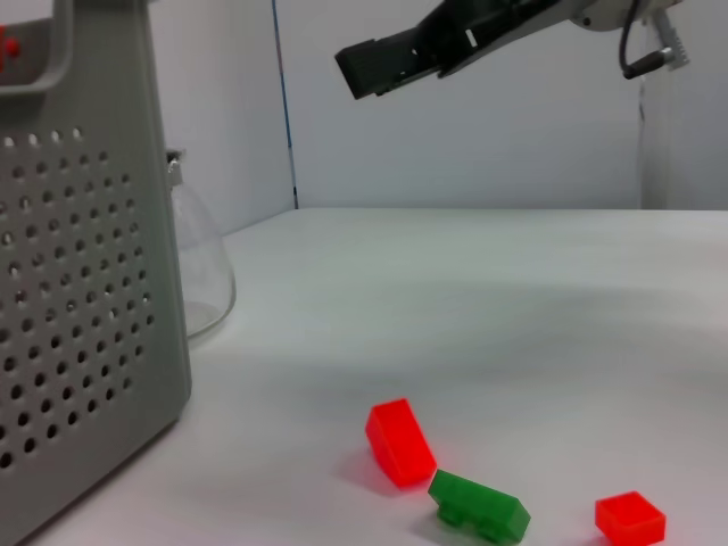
Q: Checking: how far is the red block at (400,448) from my camera right now (inches)?
A: roughly 10.7 inches
Q: What's the real length of the red block at (400,448), longest dimension (inches)?
A: roughly 1.3 inches
Q: what depth is the grey-green perforated storage bin at
[inches]
A: roughly 10.7 inches
Q: From the grey-green perforated storage bin at (94,364), how far is the red block at (400,448) (inches)?
A: roughly 4.9 inches
